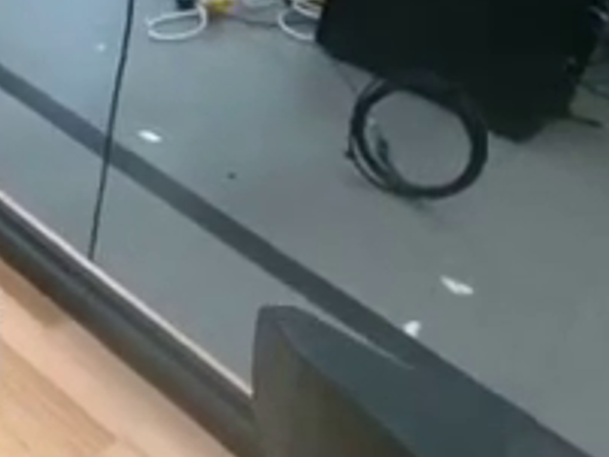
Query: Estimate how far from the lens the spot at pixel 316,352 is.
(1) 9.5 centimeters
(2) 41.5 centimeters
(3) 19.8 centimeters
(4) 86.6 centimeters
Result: (1) 9.5 centimeters
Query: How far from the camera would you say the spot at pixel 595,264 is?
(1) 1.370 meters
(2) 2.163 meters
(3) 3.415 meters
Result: (2) 2.163 meters
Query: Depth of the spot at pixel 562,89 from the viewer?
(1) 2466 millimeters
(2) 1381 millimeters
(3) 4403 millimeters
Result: (1) 2466 millimeters
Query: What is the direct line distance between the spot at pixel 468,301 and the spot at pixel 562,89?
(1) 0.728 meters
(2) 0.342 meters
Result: (1) 0.728 meters
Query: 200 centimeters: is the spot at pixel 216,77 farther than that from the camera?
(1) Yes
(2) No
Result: (1) Yes
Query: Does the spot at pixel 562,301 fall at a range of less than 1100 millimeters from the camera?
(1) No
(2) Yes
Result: (1) No
